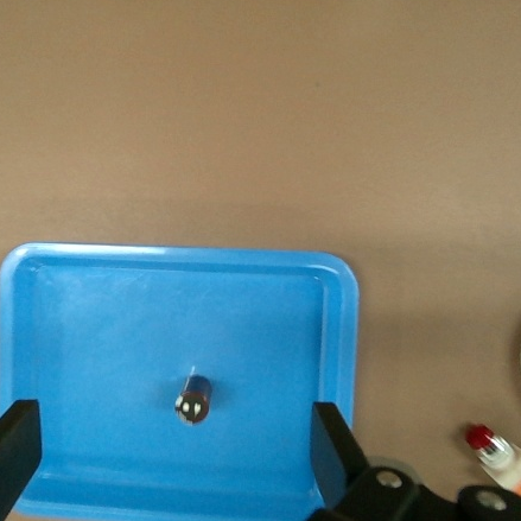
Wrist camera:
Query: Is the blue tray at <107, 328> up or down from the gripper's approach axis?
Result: down
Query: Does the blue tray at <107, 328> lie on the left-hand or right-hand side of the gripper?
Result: left
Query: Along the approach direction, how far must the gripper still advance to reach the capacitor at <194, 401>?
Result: 23.6 cm
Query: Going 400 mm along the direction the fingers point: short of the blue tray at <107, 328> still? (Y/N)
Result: N
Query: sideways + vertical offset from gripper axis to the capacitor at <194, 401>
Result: right: 0.1 cm / down: 9.0 cm
